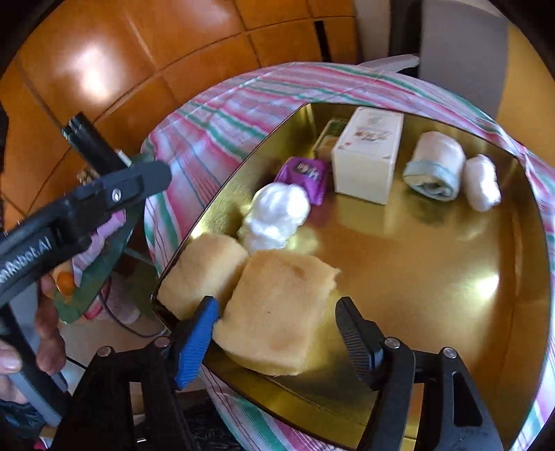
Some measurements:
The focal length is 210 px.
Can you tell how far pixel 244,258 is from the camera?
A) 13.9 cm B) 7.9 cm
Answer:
A) 13.9 cm
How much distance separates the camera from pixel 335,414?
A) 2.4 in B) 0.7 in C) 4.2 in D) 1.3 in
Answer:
C) 4.2 in
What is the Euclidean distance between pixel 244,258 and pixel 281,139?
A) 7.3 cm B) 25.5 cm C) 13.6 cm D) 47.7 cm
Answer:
C) 13.6 cm
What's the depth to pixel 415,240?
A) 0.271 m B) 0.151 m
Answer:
B) 0.151 m
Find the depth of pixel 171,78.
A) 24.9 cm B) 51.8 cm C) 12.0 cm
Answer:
B) 51.8 cm
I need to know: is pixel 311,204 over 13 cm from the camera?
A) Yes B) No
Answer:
A) Yes
